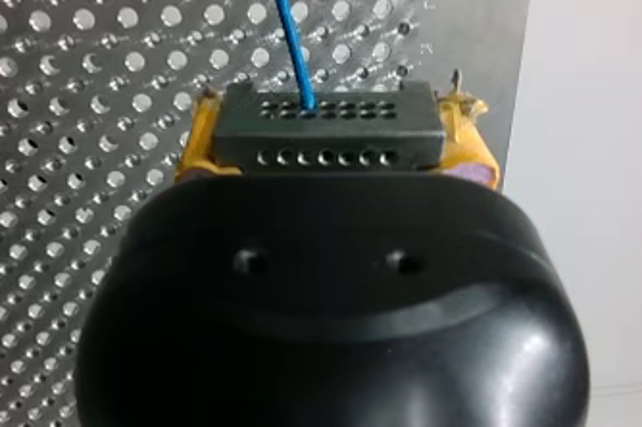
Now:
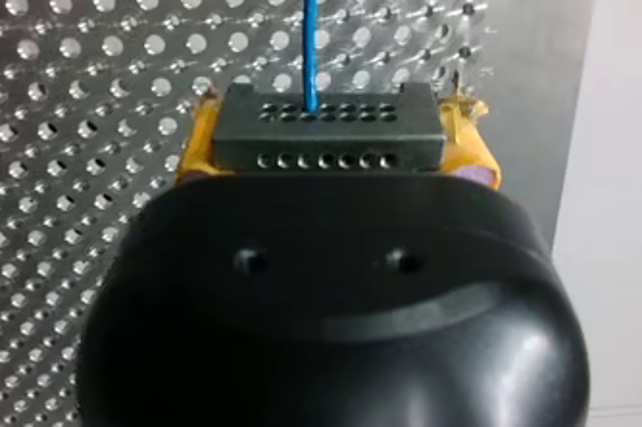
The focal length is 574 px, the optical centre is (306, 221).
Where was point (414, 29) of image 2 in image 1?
[351, 4]
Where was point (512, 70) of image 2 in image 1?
[451, 47]
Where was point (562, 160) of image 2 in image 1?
[504, 139]
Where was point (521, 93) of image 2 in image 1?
[462, 71]
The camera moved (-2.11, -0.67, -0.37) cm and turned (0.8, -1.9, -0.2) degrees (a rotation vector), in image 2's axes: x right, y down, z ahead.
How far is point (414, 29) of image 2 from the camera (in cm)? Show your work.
In image 1: (351, 4)
Lens distortion: small
Corrected for the turn = (351, 4) rotated by (-0.8, 1.9, 0.2) degrees = (371, 13)
Parallax in x = 371 - 414 = -43 px
Pixels from centre = 371 - 306 = 65 px
Depth = (focal length · move right - pixels from centre · move ahead) / parallax = (574 · (-2.11) - 65 · (-0.37)) / (-43) = (-1211.14 - (-24.05)) / (-43) = -1187.09 / (-43) = 27.6 cm
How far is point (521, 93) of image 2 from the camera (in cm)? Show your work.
In image 1: (462, 71)
Lens distortion: small
Corrected for the turn = (462, 71) rotated by (-0.8, 1.9, 0.2) degrees = (483, 79)
Parallax in x = 483 - 521 = -38 px
Pixels from centre = 483 - 306 = 177 px
Depth = (focal length · move right - pixels from centre · move ahead) / parallax = (574 · (-2.11) - 177 · (-0.37)) / (-38) = (-1211.14 - (-65.49)) / (-38) = -1145.65 / (-38) = 30.1 cm
